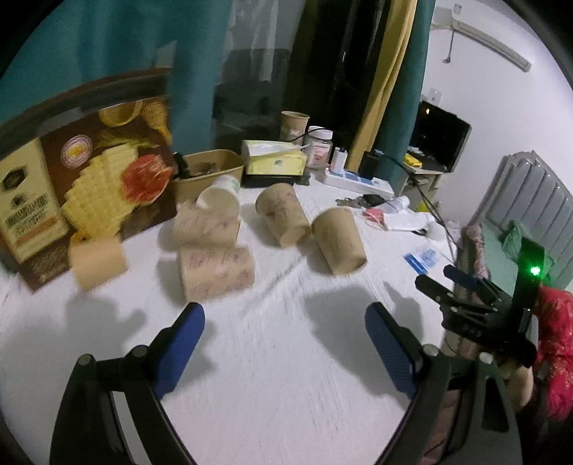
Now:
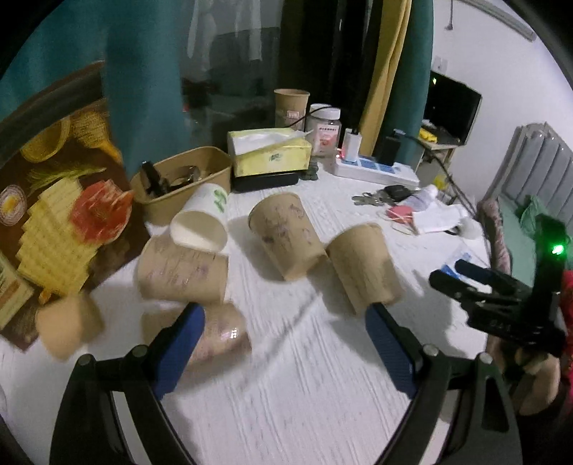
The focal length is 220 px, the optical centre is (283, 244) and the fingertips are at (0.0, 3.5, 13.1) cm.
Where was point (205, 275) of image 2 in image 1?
[225, 228]
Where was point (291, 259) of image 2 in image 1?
[286, 226]
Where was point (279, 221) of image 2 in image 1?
[279, 201]
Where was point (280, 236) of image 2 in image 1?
[279, 211]
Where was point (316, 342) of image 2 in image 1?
[300, 289]
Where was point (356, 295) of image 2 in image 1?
[332, 255]
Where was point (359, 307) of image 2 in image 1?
[334, 266]
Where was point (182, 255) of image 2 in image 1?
[209, 213]
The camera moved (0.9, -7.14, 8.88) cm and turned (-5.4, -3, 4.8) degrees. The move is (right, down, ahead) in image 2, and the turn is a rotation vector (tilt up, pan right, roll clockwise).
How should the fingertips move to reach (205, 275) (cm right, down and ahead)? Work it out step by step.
Match in image 1: (225, 228)
Lens distortion: small
Corrected for the turn = (225, 228) rotated by (5.4, 3, -4.8) degrees = (235, 212)
Parallax in y = 212 - 275 = -63 px
Pixels from centre = 212 - 244 = -32 px
Depth = (focal length * move down - pixels from centre * move ahead) / parallax = (220 * (-7.14) - (-32) * 8.88) / (-63) = (-1570.8 - (-284.16)) / (-63) = -1286.64 / (-63) = 20.4 cm
Right of the camera ~ -7.7 cm
Down from the camera ~ 3.1 cm
From the fingertips = (right, down, depth) - fingertips = (-7.7, 3.1, 20.4) - (0.0, 3.5, 13.1) = (-7.7, -0.4, 7.3) cm
Would the fingertips close on that exact spot? no
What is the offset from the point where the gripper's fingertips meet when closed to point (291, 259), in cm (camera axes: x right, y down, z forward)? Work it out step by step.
Match in image 1: (286, 226)
Lens distortion: small
Corrected for the turn = (286, 226) rotated by (5.4, 3, -4.8) degrees = (295, 204)
Parallax in y = 204 - 259 = -55 px
Pixels from centre = 204 - 244 = -40 px
Depth = (focal length * move down - pixels from centre * move ahead) / parallax = (220 * (-7.14) - (-40) * 8.88) / (-55) = (-1570.8 - (-355.2)) / (-55) = -1215.6 / (-55) = 22.1 cm
Right of the camera = (x - centre x) * depth / focal length = (291 - 283) * 22.1 / 220 = 0.8 cm
Down from the camera = (y - centre y) * depth / focal length = (259 - 244) * 22.1 / 220 = 1.5 cm
From the fingertips = (right, down, depth) - fingertips = (0.8, 1.5, 22.1) - (0.0, 3.5, 13.1) = (0.8, -2.0, 9.0) cm
Would the fingertips close on that exact spot? no
